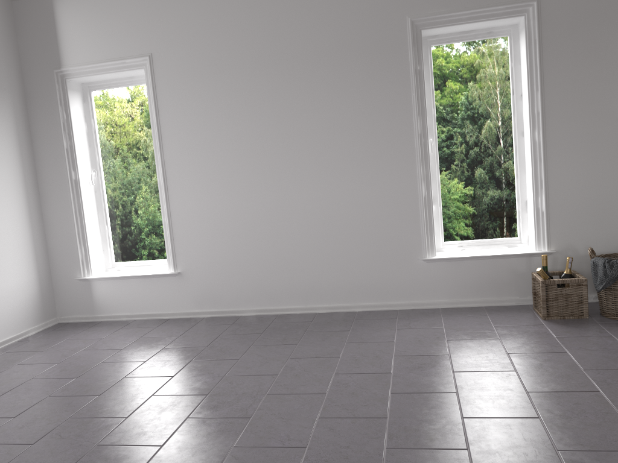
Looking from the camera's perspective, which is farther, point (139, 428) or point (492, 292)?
point (492, 292)

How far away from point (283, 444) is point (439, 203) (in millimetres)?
2487

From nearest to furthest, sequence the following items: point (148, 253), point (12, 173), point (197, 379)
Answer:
point (197, 379) → point (12, 173) → point (148, 253)

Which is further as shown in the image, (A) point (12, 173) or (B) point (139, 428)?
(A) point (12, 173)

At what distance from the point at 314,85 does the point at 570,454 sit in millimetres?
2884

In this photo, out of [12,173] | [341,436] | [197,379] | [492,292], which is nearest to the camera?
[341,436]

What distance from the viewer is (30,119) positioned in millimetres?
4371

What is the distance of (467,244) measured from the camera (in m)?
4.09

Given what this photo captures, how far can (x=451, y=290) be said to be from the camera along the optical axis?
3.90 meters

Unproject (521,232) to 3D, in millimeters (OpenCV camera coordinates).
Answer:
(1586, 7, 3989)

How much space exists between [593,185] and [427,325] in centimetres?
149

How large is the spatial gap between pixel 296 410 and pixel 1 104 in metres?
3.34

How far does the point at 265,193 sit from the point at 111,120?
156 cm

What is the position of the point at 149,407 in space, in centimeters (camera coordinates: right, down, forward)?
(-77, 86, 260)

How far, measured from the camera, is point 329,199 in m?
3.99

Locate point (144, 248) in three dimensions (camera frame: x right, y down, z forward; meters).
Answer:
(-1.42, 0.14, 4.62)

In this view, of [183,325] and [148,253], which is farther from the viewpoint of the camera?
[148,253]

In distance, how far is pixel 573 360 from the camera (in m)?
2.71

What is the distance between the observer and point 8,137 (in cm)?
413

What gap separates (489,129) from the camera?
397 centimetres

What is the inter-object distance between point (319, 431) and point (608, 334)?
186 cm

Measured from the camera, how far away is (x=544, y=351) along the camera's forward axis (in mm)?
2867

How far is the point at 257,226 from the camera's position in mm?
4118
